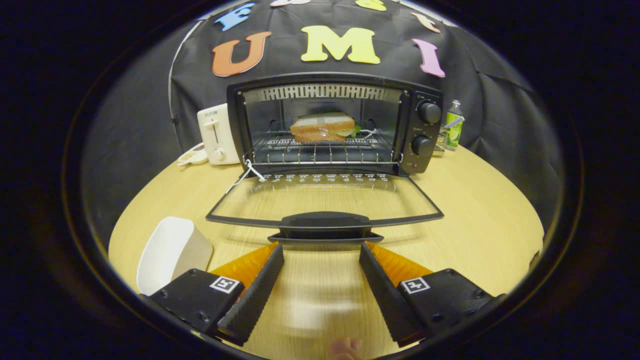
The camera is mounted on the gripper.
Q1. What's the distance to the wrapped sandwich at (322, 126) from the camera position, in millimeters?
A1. 238 millimeters

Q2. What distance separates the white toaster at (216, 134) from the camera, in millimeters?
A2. 266 millimeters

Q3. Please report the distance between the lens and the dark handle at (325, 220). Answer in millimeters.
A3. 146 millimeters

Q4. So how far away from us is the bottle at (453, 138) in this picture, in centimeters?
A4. 37.5 centimeters

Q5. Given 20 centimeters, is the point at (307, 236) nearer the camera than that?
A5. Yes

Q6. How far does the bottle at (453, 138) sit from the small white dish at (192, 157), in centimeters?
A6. 79.0 centimeters

